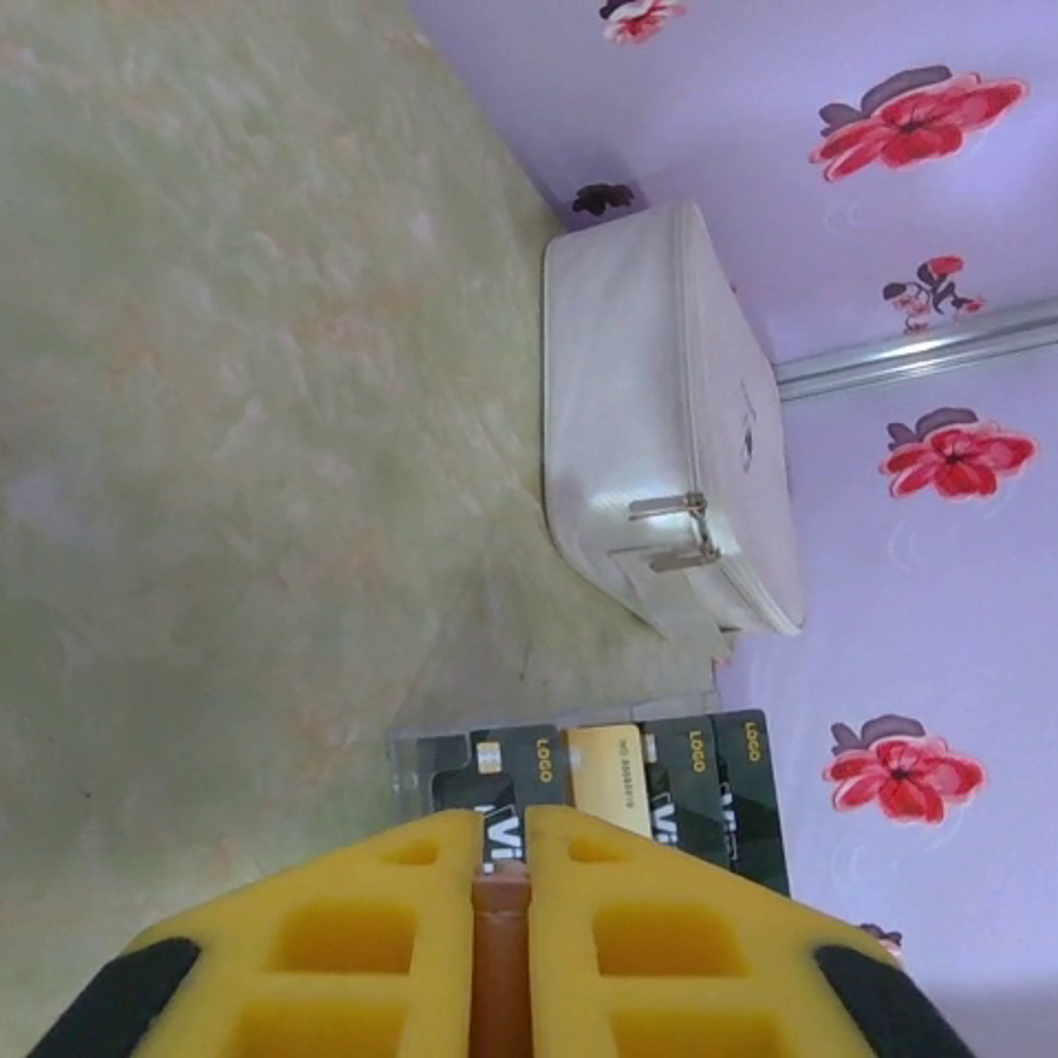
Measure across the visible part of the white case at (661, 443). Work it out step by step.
True size ≈ 25.7 cm
Edges: (632, 216), (686, 635)
Size in the image = √((686 − 632)² + (635 − 216)²) = 422 px
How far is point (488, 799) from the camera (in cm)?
31.6
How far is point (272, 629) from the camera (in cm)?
27.2
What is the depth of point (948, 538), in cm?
74.5
